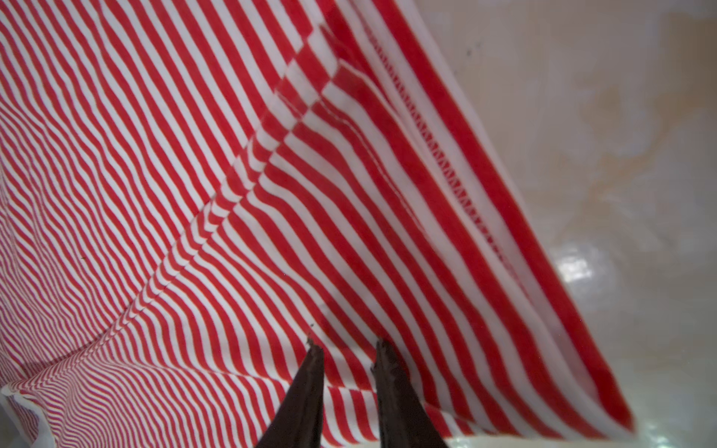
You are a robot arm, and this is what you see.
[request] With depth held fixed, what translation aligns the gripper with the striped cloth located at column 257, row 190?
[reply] Left by 3.5 centimetres / up by 5.1 centimetres
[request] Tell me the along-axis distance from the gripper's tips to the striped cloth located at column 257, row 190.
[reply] 3.1 centimetres
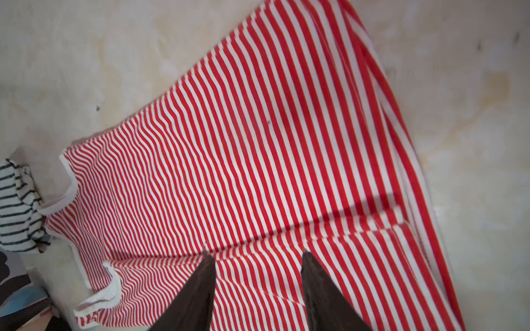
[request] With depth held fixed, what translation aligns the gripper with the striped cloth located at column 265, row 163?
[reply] Right by 0.9 centimetres / up by 0.3 centimetres
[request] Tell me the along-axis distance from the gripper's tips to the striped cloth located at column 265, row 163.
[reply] 9.4 centimetres
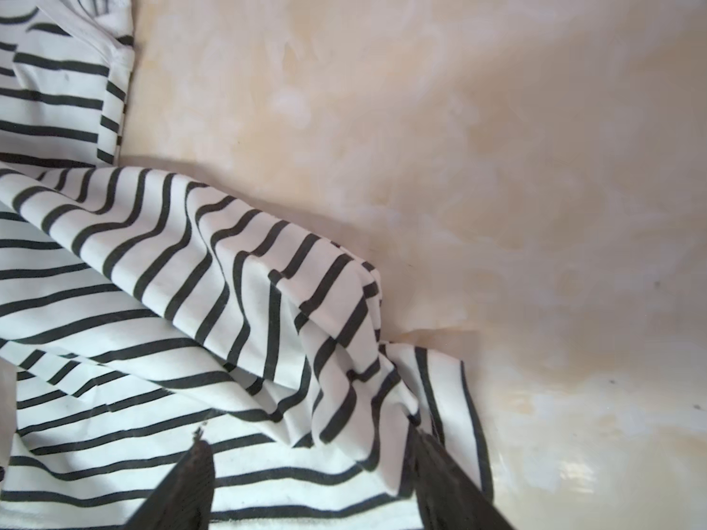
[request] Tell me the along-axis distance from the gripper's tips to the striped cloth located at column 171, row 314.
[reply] 7.1 centimetres
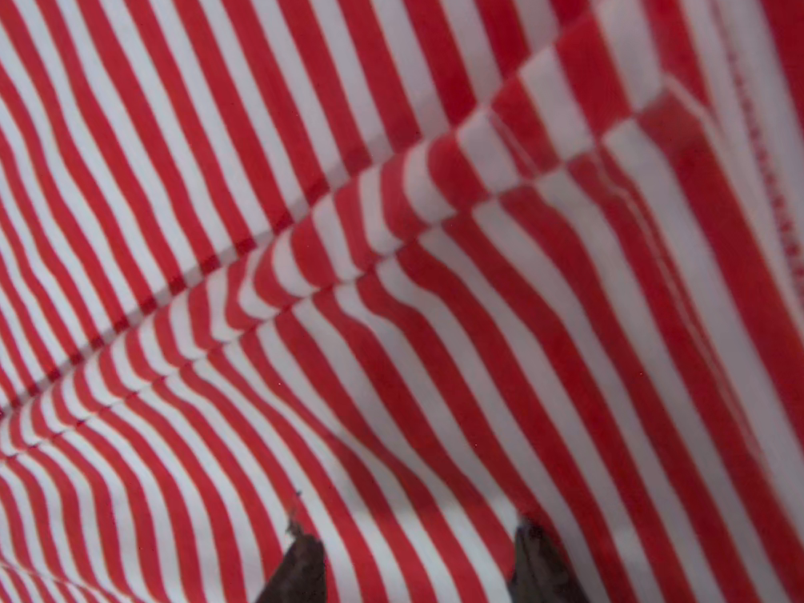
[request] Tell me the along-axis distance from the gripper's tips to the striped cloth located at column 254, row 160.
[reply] 3.0 centimetres
